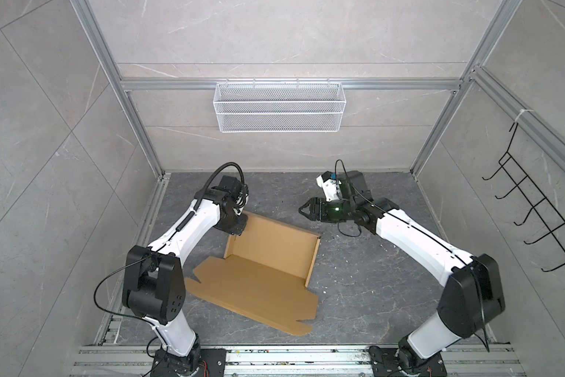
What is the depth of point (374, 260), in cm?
95.7
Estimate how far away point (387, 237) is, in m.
0.592
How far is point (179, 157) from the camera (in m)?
1.219
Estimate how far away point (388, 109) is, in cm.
103.8
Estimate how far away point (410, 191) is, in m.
1.172
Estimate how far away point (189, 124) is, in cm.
108.2
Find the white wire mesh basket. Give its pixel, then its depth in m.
(239, 106), 0.919 m
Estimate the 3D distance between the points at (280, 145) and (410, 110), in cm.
52.8
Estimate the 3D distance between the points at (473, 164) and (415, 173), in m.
0.325
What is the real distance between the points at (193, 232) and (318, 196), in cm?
69.9
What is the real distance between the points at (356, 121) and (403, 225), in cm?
62.4
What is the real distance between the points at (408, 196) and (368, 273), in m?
0.428
